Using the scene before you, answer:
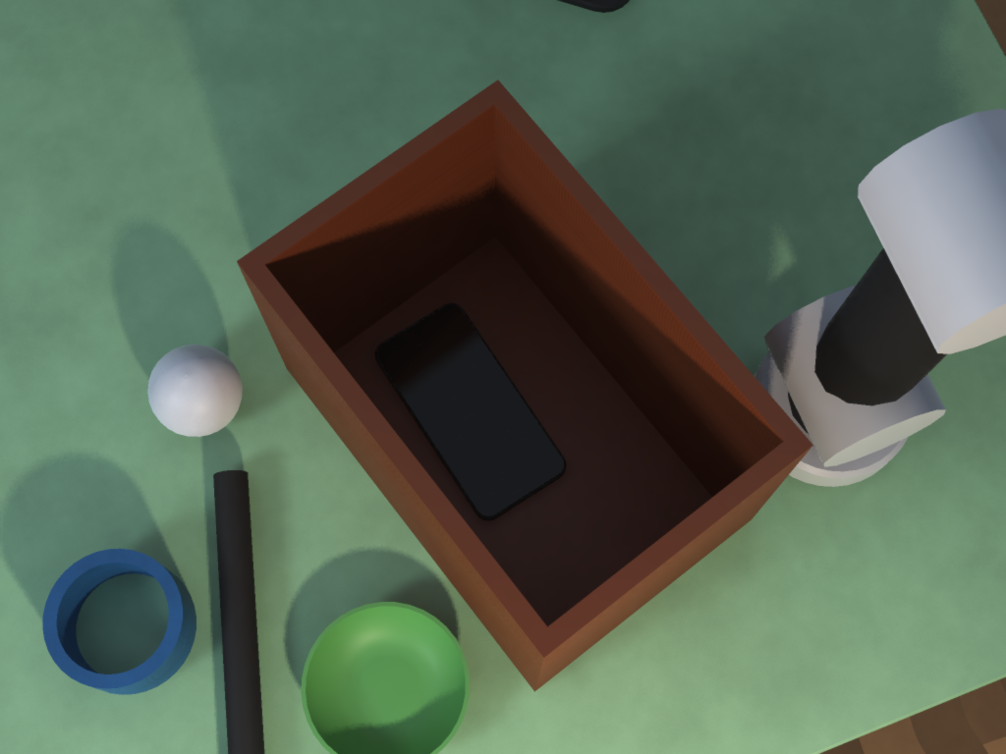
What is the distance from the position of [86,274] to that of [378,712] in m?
0.400

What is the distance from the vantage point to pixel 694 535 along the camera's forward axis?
84.2cm

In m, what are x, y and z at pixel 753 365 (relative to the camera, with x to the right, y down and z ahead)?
(0.187, -0.008, 1.102)

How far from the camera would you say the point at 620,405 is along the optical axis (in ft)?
3.574

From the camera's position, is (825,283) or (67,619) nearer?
(67,619)

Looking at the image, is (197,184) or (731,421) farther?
(197,184)

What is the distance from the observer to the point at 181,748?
3.346 feet

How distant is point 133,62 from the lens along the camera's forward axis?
1174 mm

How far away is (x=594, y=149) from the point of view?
115.3cm

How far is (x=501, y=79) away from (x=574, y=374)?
0.829ft

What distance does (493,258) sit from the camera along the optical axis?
112.3 cm

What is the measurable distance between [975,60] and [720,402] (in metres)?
0.449

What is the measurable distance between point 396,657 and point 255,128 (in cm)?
42.9

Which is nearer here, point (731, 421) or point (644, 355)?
point (731, 421)

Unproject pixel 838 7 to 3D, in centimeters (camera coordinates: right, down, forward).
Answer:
(27.1, -29.9, 119.0)

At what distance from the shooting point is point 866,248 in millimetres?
1129

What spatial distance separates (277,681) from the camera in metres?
1.033

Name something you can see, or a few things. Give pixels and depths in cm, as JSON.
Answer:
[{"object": "bowl", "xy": [385, 682], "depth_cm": 102.9}]
